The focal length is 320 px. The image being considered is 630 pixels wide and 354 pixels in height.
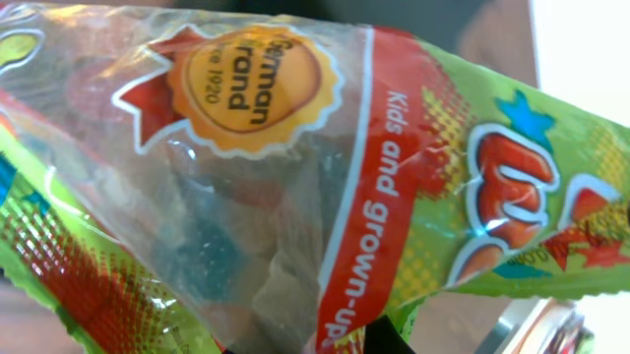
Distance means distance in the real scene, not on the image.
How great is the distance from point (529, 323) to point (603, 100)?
74.8 centimetres

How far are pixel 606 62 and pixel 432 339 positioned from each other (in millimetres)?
518

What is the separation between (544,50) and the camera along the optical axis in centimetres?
44.0

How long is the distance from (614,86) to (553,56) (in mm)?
84

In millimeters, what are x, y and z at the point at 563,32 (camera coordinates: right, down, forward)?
(316, -186, 407)

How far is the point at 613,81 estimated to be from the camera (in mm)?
417

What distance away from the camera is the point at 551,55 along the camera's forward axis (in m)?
0.439

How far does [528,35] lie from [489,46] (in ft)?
0.278

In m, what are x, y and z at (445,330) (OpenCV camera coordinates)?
(0.249, 0.300, 0.620)

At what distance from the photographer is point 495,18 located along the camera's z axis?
1.182 ft

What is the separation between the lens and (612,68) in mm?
406

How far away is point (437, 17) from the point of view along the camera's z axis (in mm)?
291

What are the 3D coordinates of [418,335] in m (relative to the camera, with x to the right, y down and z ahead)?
(0.177, 0.279, 0.558)

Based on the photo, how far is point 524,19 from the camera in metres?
0.391

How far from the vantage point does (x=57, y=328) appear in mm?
220

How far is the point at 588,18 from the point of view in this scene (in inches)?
14.80
